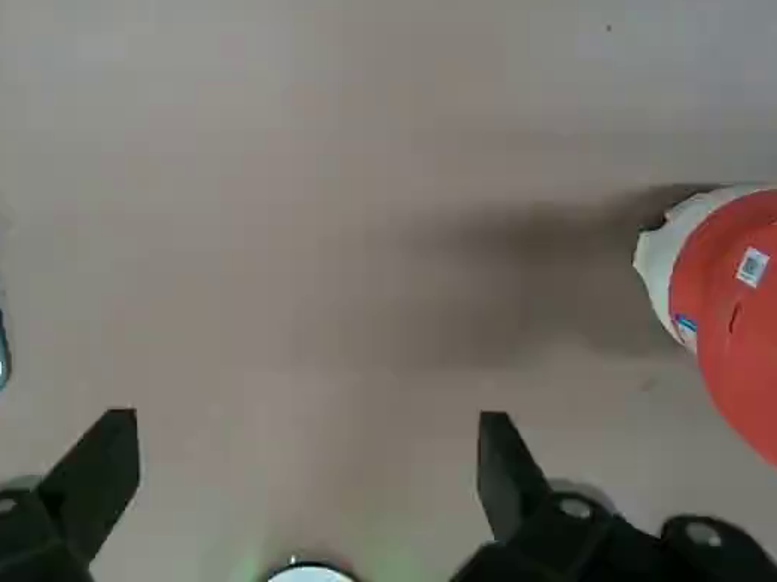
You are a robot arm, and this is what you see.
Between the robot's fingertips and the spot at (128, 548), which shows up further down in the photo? the spot at (128, 548)
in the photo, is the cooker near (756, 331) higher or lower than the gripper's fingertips higher
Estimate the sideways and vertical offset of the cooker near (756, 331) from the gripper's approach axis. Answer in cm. right: 30.3, down: 5.3
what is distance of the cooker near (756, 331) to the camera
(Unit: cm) 41.3
